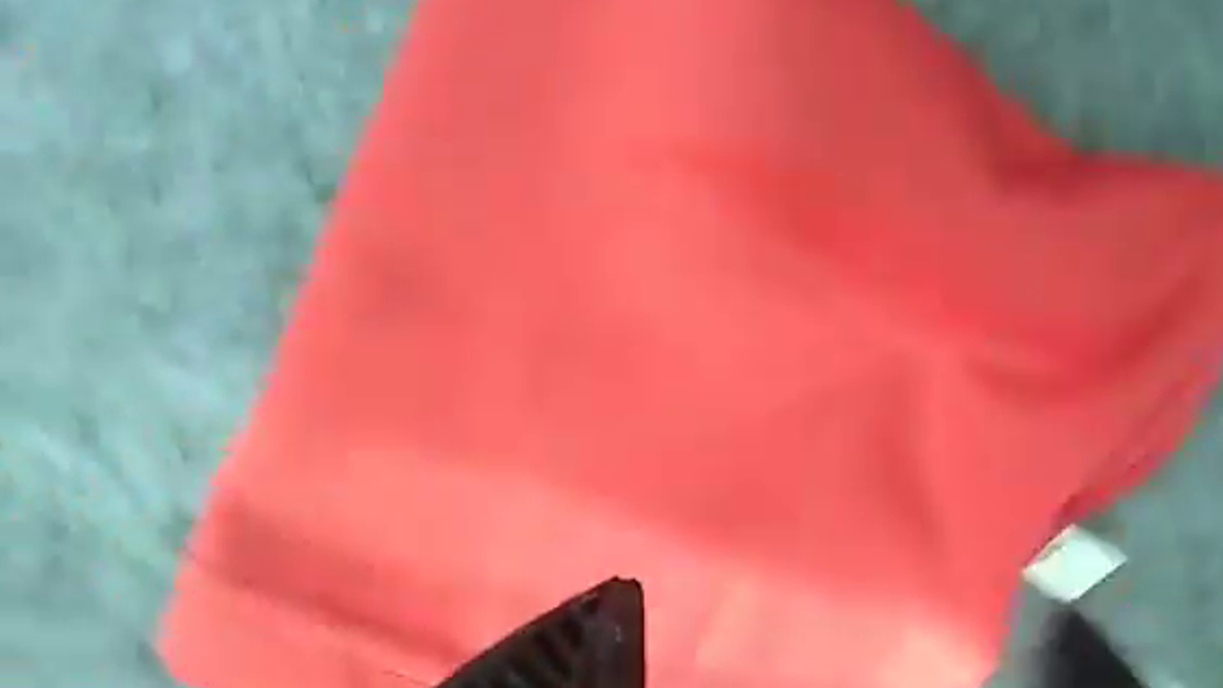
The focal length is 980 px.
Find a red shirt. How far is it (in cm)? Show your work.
Pixel: (697, 342)
Opposite edges: (322, 233), (1048, 539)
Size in pixels = √((1048 - 322)² + (539 - 233)²) = 788 px
Actual size ≈ 15.2 cm
Distance from the camera = focal length × actual size / size in pixels = 980 × 15.2 / 788 = 18.9 cm
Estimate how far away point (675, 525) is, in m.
0.194
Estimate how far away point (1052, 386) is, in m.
0.181
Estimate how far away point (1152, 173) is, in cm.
17.2
